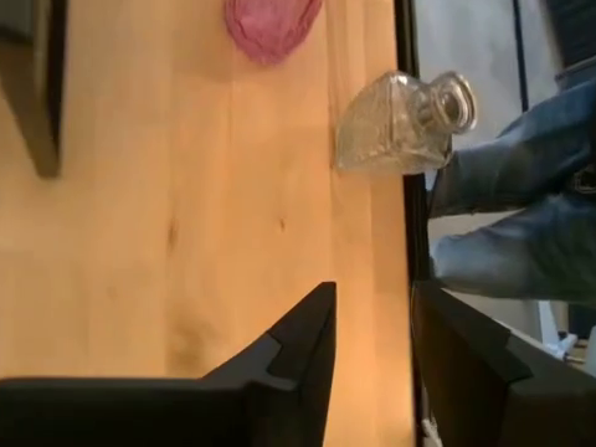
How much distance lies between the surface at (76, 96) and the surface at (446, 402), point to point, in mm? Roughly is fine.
291
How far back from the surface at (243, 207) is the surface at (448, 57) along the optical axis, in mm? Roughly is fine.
1535
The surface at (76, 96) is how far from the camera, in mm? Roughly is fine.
277
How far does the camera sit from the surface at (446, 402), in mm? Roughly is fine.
78
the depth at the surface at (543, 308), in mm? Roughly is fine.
1770
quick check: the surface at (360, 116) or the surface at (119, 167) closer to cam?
surface at (119, 167)
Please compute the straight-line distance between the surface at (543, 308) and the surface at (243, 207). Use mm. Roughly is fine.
1915
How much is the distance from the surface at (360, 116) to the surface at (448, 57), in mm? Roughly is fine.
1813
